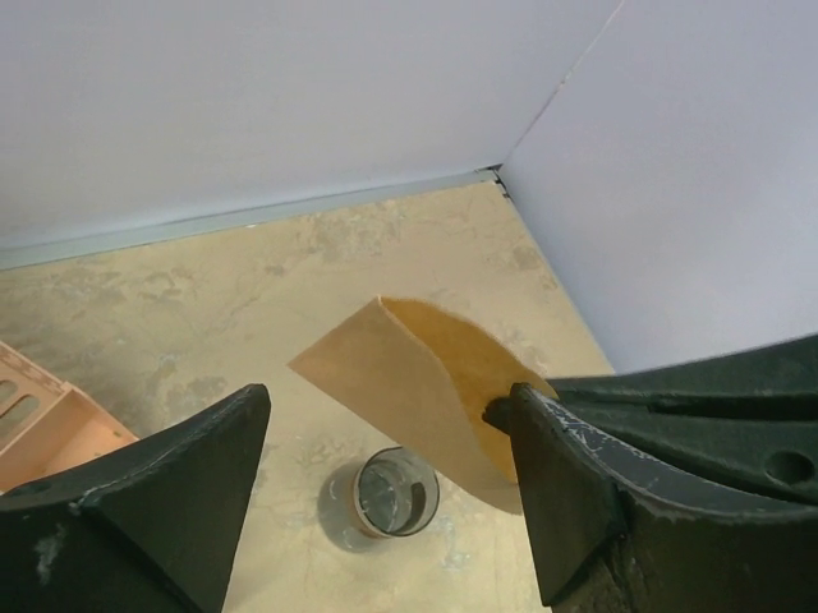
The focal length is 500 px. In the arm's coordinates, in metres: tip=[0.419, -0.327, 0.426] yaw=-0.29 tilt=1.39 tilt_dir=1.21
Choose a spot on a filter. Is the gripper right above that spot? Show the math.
Filter: pixel (409, 385)
Going straight down, the gripper lands at: (256, 542)
Gap right in the image ≈ 0.007 m
Gap up in the image ≈ 0.004 m
Image right, in the arm's axes = (cos(yaw), sin(yaw)) = (cos(-0.29), sin(-0.29)) = (0.958, -0.286)
Image up, in the arm's axes = (-sin(yaw), cos(yaw)) = (0.286, 0.958)
Move = gap right * image right + gap up * image up = 0.007 * (0.958, -0.286) + 0.004 * (0.286, 0.958) = (0.008, 0.002) m
New position = tip + move = (0.419, -0.327) + (0.008, 0.002) = (0.427, -0.325) m
Distance to move = sqrt(0.008^2 + 0.002^2) = 0.008 m
Lined up (within 0.02 m)? 0.008 < 0.02, so yes
